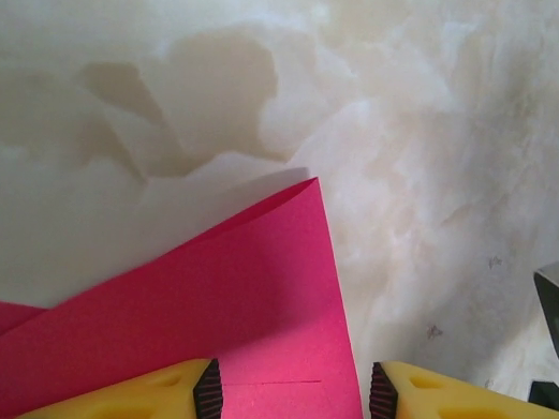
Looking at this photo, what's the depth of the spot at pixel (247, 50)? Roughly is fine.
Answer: approx. 88 mm
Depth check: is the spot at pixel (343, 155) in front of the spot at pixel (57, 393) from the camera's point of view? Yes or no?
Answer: no
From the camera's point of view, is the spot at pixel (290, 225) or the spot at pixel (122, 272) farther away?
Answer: the spot at pixel (290, 225)
